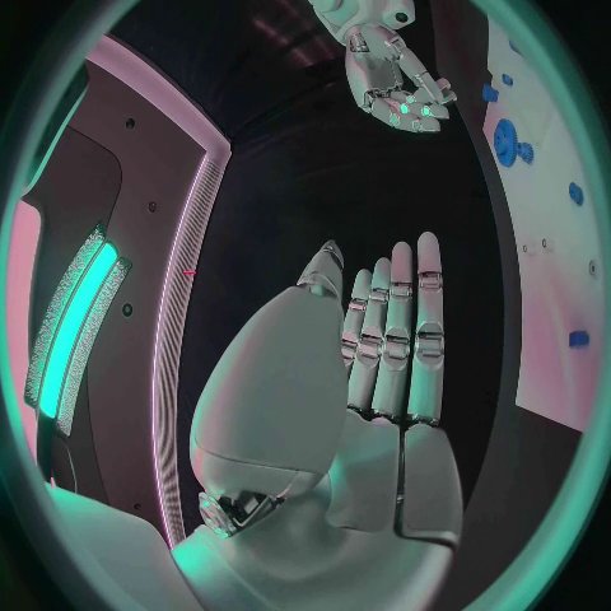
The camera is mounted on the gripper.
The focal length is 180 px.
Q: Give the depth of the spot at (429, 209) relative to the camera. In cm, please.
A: approximately 49.8 centimeters
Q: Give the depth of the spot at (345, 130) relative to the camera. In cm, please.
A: approximately 72.8 centimeters
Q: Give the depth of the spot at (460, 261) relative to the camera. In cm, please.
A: approximately 42.9 centimeters
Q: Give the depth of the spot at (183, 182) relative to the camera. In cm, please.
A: approximately 104.3 centimeters
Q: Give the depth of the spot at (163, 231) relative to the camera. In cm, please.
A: approximately 96.3 centimeters
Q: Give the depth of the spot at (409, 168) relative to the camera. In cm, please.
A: approximately 55.3 centimeters
